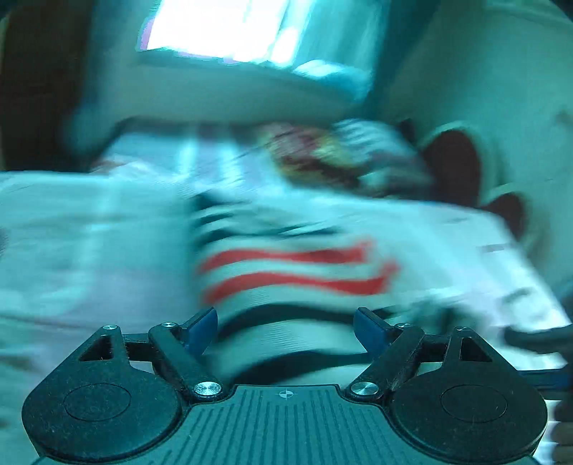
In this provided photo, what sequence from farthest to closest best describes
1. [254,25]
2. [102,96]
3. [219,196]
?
1. [254,25]
2. [102,96]
3. [219,196]

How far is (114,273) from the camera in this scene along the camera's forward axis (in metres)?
0.229

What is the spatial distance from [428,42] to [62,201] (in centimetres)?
236.2

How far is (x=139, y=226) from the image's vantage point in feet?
0.940

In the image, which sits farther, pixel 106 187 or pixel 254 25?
pixel 254 25

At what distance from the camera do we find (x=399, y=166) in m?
1.348

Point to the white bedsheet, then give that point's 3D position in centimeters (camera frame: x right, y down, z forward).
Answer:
(90, 229), at (-23.0, -2.3, 25.4)

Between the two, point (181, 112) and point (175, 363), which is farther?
point (181, 112)

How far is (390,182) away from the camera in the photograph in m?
1.327

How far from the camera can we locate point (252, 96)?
1.538m

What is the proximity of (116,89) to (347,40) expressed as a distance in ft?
6.611

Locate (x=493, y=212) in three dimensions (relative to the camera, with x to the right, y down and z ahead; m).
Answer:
(1.206, -0.213, 1.205)

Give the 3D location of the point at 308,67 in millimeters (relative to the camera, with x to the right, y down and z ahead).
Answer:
(197, -1588, 1943)

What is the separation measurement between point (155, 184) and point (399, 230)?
43.0 centimetres

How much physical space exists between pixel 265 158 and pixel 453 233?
1.010m

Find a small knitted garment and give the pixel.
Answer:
(287,272)

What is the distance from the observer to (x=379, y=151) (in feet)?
4.503

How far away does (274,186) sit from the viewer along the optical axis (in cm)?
108.4

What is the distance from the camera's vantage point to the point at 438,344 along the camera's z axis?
83mm
